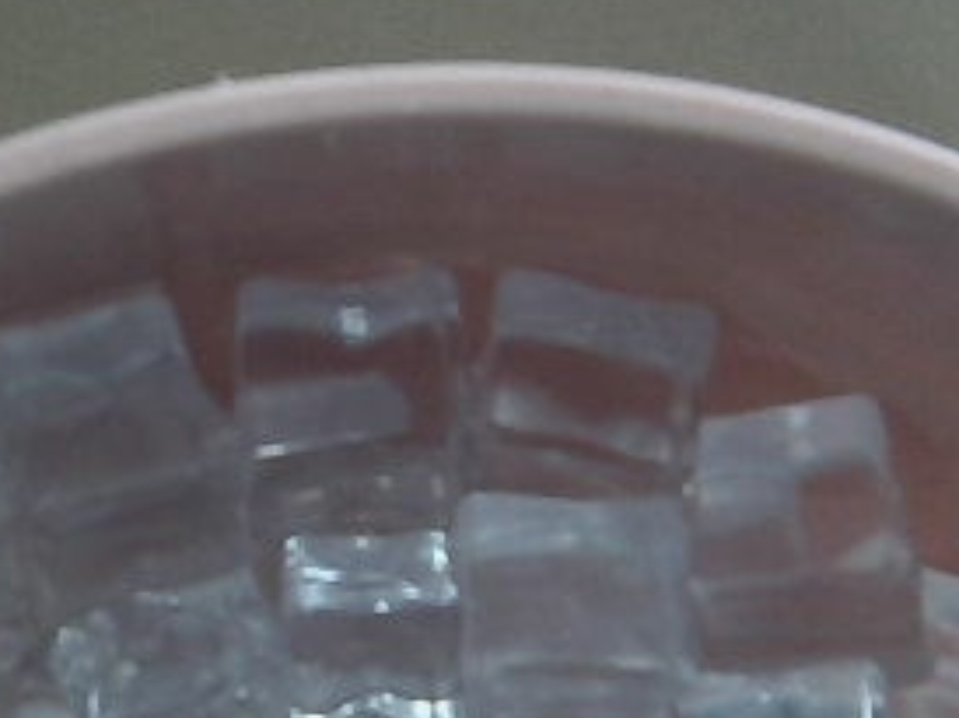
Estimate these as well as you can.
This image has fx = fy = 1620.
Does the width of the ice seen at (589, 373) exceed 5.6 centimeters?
No
